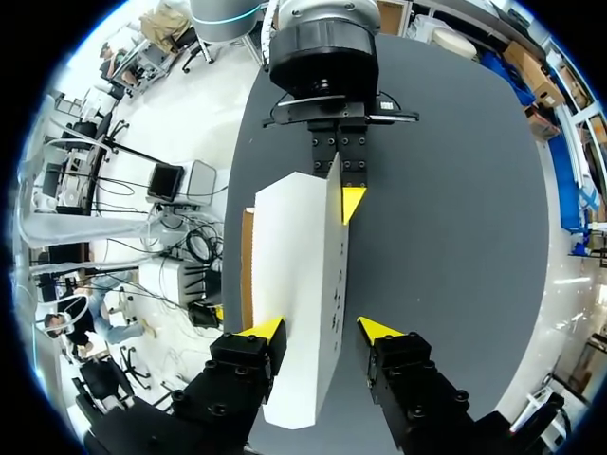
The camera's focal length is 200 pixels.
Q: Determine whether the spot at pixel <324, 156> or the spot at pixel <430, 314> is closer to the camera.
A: spot at pixel <324, 156>
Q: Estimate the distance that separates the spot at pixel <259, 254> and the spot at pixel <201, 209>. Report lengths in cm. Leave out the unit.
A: 109.9
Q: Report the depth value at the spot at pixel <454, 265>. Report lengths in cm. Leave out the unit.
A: 26.6
